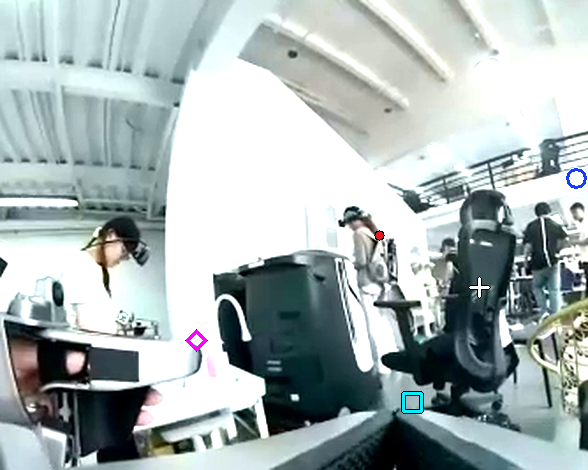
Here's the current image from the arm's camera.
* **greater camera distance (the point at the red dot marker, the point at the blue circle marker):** point at the blue circle marker
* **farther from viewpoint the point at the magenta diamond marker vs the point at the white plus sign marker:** point at the magenta diamond marker
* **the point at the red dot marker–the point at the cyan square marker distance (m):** 1.42
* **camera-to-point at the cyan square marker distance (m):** 1.33
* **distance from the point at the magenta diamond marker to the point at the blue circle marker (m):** 5.94
